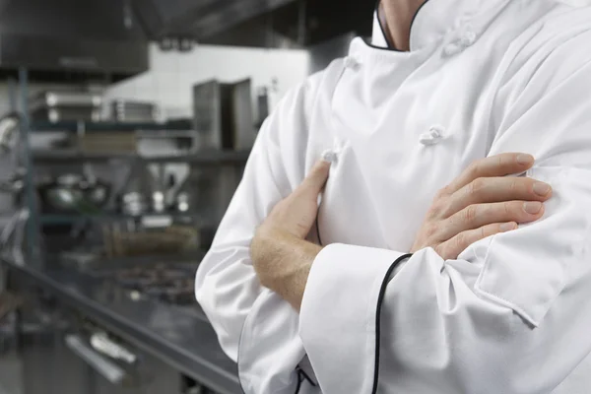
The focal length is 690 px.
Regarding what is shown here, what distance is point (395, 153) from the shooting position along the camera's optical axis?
0.90 metres

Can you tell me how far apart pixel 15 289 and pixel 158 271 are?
3.39ft

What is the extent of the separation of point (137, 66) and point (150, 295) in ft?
3.72

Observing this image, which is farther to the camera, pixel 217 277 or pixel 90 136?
pixel 90 136

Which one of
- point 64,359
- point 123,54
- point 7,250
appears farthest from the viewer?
point 7,250

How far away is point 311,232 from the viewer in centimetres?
100

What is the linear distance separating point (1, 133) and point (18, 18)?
754 millimetres

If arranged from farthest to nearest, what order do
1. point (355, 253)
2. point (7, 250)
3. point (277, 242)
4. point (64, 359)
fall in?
point (7, 250) > point (64, 359) > point (277, 242) > point (355, 253)

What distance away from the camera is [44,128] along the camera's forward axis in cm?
313

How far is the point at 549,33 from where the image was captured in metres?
0.81

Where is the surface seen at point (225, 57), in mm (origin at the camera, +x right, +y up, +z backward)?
(-219, 434, -2152)

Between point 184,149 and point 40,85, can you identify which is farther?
point 40,85

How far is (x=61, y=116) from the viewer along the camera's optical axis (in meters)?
3.08

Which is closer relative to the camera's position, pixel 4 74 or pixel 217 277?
pixel 217 277

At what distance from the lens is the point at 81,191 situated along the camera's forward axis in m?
3.10

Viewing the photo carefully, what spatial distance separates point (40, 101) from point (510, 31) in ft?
8.94

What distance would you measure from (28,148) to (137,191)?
0.81 metres

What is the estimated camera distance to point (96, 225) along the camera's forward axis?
295 cm

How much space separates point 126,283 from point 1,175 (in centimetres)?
258

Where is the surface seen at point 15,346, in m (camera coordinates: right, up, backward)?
(-1.27, -0.68, -3.13)

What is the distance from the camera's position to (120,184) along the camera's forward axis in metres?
2.88

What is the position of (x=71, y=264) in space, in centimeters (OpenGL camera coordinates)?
(-90, -27, -276)

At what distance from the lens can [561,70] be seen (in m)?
0.75
